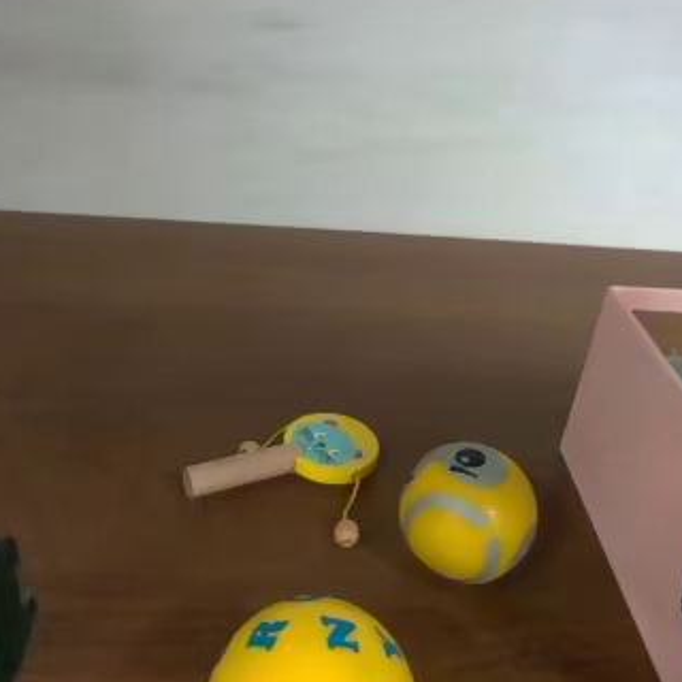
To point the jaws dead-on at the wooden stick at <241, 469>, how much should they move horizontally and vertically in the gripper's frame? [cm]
The sideways and vertical offset from the gripper's axis to the wooden stick at <241, 469> is 5.8 cm to the left and 13.6 cm down.
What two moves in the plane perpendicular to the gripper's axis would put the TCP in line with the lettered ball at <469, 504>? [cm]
It's 4.2 cm to the right and 11.2 cm down.
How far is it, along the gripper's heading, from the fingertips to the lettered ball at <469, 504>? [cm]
14.3 cm from the fingertips.
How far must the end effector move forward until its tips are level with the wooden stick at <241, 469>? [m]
0.196 m from the fingertips.
